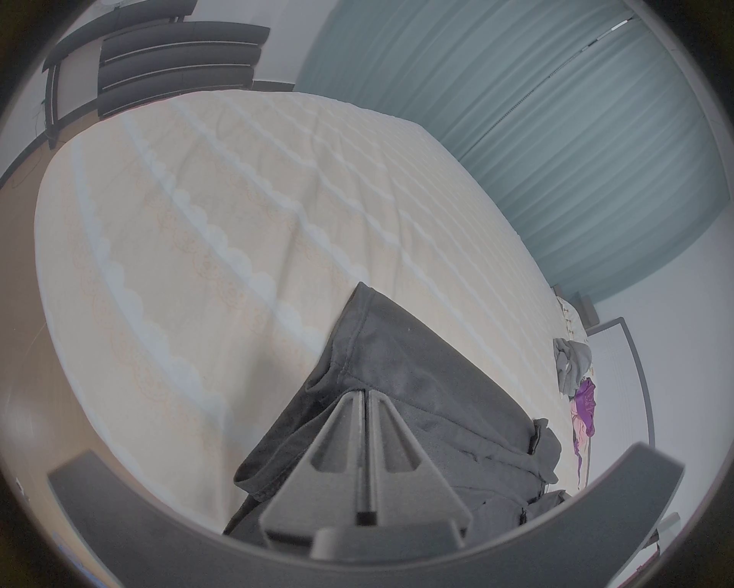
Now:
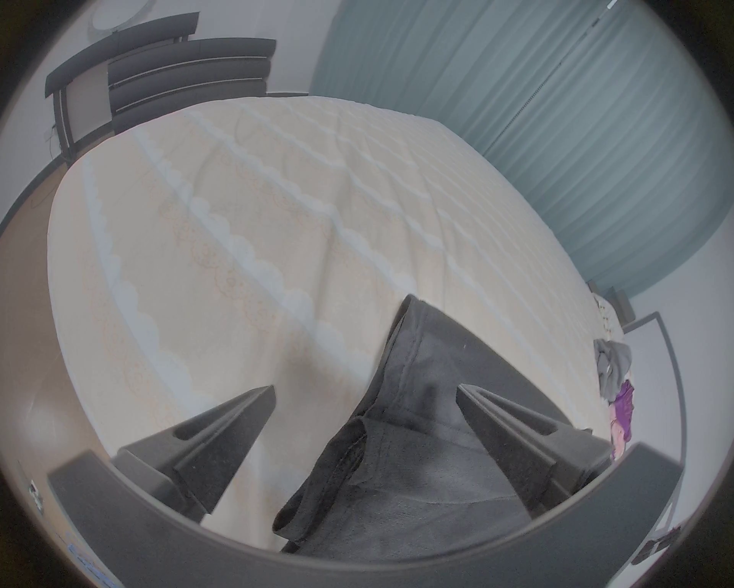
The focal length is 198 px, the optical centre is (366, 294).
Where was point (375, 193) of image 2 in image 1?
[340, 192]
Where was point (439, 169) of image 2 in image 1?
[408, 172]
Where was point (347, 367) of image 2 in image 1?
[302, 340]
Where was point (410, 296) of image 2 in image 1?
[360, 283]
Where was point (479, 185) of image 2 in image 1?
[448, 189]
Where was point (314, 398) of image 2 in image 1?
[273, 364]
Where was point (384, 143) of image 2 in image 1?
[357, 145]
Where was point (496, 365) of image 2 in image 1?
[440, 349]
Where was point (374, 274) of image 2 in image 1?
[332, 264]
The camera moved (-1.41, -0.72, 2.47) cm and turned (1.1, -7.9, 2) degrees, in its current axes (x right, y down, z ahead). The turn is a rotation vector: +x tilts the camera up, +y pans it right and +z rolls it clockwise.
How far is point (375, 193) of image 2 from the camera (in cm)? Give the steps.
Same point in image 1: (340, 192)
Lens distortion: too large to triangulate
Depth: about 20.9 cm
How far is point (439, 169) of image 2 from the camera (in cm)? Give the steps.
Same point in image 1: (408, 172)
Lens distortion: too large to triangulate
Depth: about 35.0 cm
